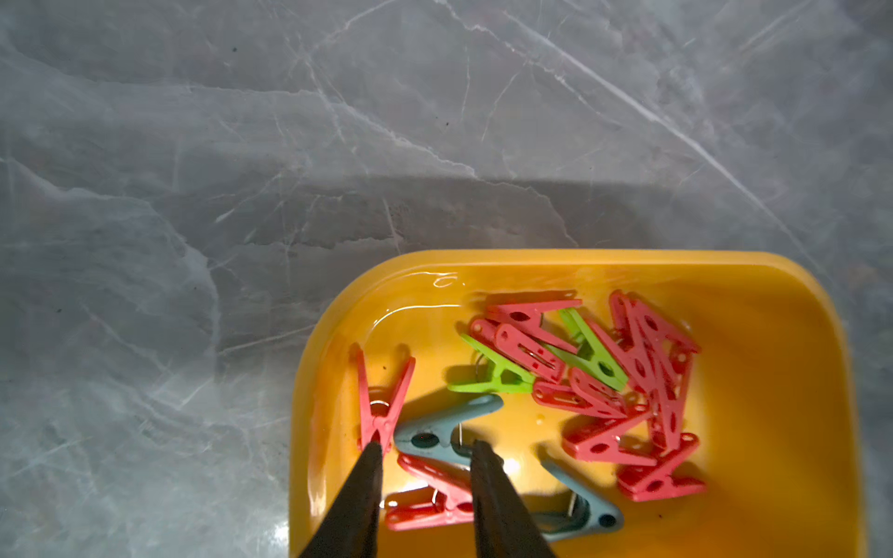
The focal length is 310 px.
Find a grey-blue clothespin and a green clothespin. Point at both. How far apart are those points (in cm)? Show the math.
Grey-blue clothespin: at (423, 436), depth ≈ 16.2 cm
Green clothespin: at (593, 359), depth ≈ 17.8 cm
Gap in the image plane ≈ 10.2 cm
Depth gap = 17.8 - 16.2 = 1.6 cm
Straight-line distance = √(gap in the image plane² + depth gap²) = √(10.2² + 1.6²) = 10.3 cm
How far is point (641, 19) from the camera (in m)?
0.225
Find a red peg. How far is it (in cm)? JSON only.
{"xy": [643, 483], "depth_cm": 17.9}
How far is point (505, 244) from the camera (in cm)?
19.0
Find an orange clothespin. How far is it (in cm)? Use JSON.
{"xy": [376, 425], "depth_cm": 15.5}
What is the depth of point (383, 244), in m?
0.176
